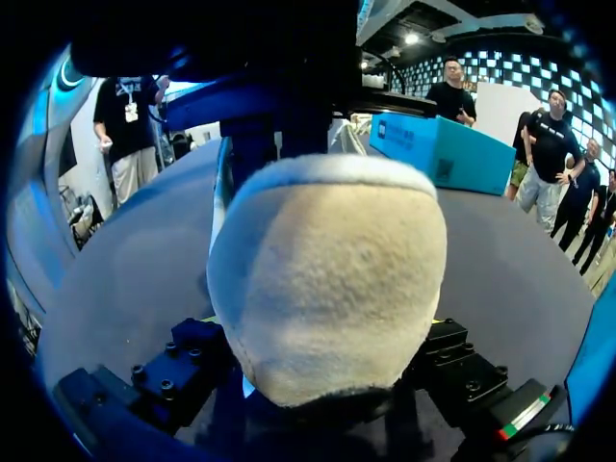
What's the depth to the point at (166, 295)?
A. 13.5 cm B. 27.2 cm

A

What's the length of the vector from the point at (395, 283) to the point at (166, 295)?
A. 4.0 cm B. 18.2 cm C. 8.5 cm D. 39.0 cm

B

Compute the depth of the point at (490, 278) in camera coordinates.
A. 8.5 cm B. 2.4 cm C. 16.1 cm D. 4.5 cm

C

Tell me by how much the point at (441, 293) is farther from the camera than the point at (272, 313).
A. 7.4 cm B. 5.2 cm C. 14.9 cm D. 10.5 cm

D

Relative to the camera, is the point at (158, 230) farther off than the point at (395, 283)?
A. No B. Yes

B

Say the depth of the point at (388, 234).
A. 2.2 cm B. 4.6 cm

B

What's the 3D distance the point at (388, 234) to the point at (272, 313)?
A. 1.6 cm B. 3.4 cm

B

